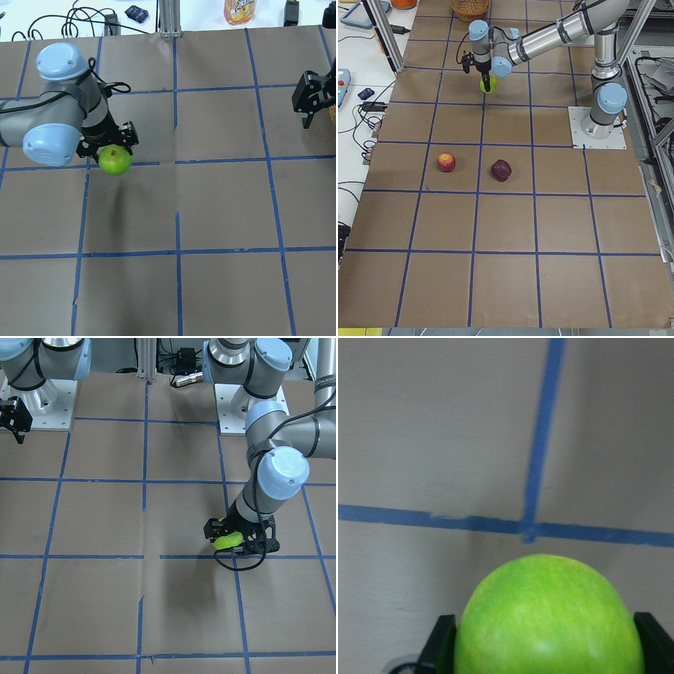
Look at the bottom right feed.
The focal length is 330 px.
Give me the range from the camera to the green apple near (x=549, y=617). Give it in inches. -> 5.2
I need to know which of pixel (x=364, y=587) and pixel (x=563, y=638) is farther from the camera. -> pixel (x=364, y=587)
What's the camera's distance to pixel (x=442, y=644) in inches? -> 5.0
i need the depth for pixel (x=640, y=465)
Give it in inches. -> 8.4
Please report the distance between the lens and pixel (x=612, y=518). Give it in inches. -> 8.7
